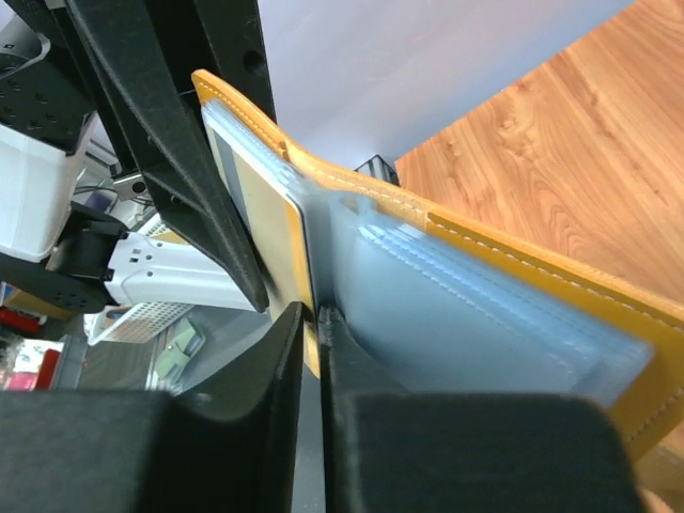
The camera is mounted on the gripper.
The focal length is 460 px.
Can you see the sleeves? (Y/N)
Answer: Y
